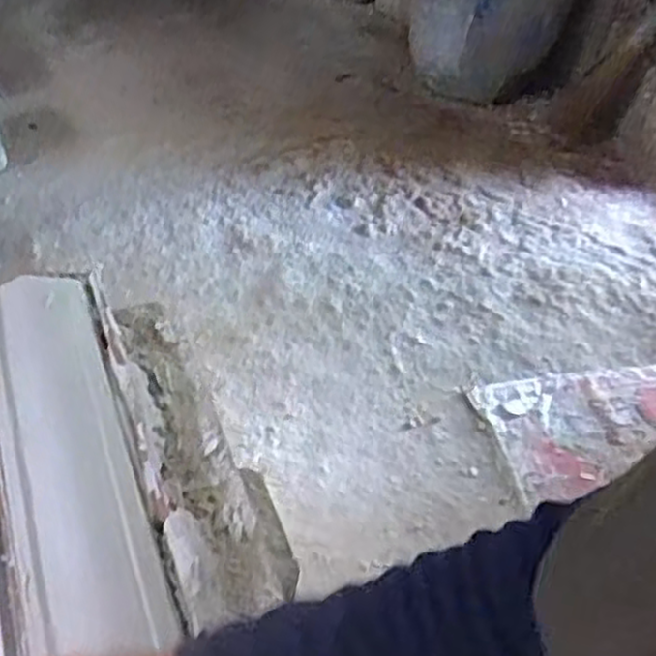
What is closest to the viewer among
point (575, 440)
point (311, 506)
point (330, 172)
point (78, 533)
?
point (78, 533)

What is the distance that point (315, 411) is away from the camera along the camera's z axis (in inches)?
69.38

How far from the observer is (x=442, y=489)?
1.673 metres

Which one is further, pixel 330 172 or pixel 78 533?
pixel 330 172

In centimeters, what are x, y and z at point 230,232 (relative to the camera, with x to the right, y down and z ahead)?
(-28.4, -27.6, 219.5)

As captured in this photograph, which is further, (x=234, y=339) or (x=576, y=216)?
(x=576, y=216)

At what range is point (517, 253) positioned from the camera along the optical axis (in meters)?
2.235

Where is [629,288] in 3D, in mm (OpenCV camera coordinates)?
(791, -108, 2198)

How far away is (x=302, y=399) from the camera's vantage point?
5.829ft

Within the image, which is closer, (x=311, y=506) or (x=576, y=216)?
(x=311, y=506)

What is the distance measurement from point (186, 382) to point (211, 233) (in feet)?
5.058

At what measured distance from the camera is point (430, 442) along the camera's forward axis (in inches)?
69.52

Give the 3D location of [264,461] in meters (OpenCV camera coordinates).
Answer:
(-0.138, 0.281, 1.630)

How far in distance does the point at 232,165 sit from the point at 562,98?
116.7 cm

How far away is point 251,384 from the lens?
1784 mm

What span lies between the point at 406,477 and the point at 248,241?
85.8 cm

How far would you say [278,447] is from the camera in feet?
5.523

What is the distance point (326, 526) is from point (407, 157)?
1.364m

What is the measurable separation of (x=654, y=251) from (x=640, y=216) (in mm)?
162

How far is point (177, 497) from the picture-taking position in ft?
1.932

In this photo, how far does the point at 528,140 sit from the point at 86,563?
2517mm

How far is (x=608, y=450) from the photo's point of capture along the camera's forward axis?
1.800m

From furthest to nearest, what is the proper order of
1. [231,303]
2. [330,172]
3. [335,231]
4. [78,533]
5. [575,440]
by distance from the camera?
[330,172], [335,231], [231,303], [575,440], [78,533]
